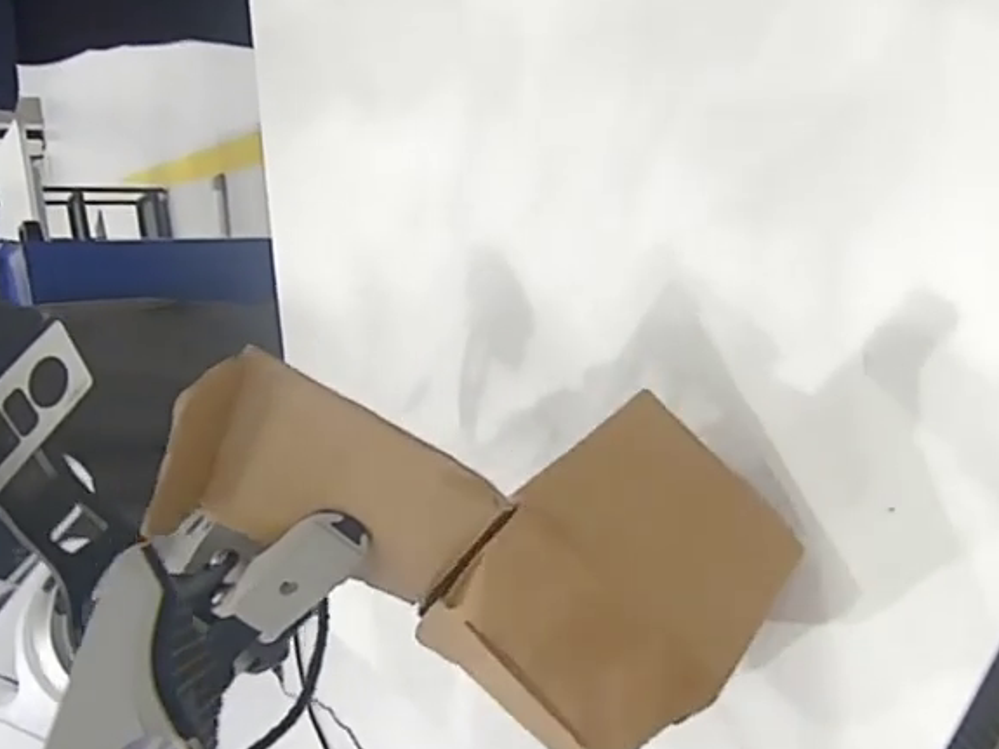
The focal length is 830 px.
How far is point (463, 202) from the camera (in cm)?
42.5
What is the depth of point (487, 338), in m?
0.43
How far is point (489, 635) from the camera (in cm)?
25.2
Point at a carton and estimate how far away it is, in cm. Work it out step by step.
Position in the image: (605, 595)
Edges: (222, 363), (742, 654)
Size in pixels = √((742 − 222)² + (654 − 363)²) = 596 px
Real size ≈ 19.6 cm
Depth = focal length × real size / size in pixels = 830 × 19.6 / 596 = 27.3 cm
